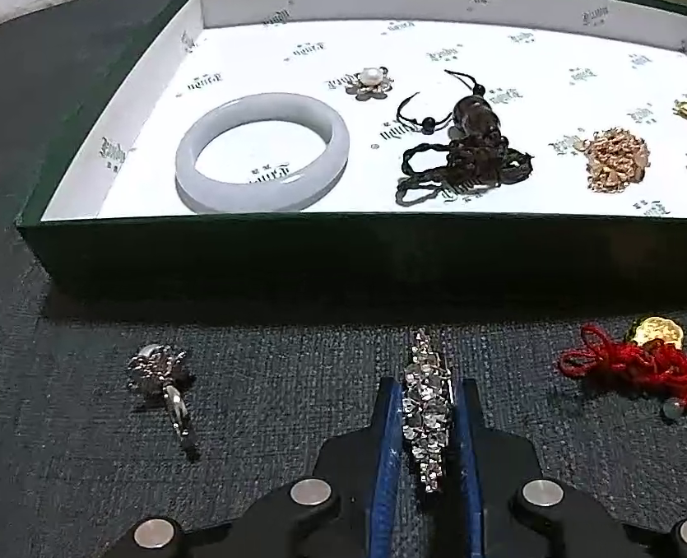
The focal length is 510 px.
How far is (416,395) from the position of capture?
12.8 cm

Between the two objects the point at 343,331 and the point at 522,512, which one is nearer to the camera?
the point at 522,512

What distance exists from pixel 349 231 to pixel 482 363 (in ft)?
0.173

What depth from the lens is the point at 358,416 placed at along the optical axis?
131mm

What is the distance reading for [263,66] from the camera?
0.246 meters

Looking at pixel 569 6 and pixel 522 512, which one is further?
pixel 569 6

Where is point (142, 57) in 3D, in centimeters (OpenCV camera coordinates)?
(-10.0, -10.3, 21.4)

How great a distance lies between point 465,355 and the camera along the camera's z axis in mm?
140

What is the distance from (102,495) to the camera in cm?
11.9

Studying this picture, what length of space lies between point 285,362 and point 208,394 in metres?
0.024

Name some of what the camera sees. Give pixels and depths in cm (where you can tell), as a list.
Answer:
- green tray (446, 254): 13.7 cm
- pale bangle (262, 151)
- rhinestone brooch (427, 411): 12.3 cm

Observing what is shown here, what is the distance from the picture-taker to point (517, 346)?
0.463 ft

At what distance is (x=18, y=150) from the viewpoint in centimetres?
22.2

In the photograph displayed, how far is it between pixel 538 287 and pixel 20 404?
16.9cm

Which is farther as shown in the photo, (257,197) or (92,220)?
(257,197)

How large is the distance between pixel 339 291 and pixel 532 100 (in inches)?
5.62

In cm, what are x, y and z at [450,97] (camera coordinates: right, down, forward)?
(4.8, -8.4, 22.1)

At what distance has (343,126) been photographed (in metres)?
0.195
